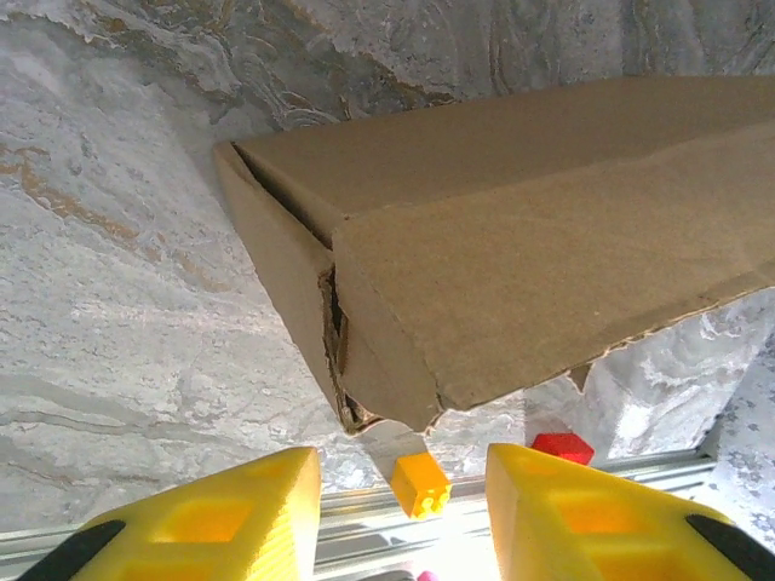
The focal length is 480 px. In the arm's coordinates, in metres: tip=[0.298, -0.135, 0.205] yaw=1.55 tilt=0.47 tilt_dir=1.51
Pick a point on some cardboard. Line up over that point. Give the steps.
Cardboard: at (453, 254)
Spot straight below the gripper: (243, 226)
Error right in the picture ≈ 0.025 m
Error up in the picture ≈ 0.033 m (as if seen from straight overhead; perspective puts the point's pixel below the landing spot)
Picture right, in the arm's axes = (cos(yaw), sin(yaw)) = (cos(1.55), sin(1.55)) = (0.021, 1.000)
Picture up, in the arm's axes = (-sin(yaw), cos(yaw)) = (-1.000, 0.021)
Move = error right × picture right + error up × picture up = 0.025 × (0.021, 1.000) + 0.033 × (-1.000, 0.021) = (-0.032, 0.026) m
New position = tip + move = (0.298, -0.135) + (-0.032, 0.026) = (0.266, -0.109) m
Length of the move = √((-0.032)² + 0.026²) = 0.041 m
Already lined up (within 0.02 m)? 0.041 ≥ 0.02, so no
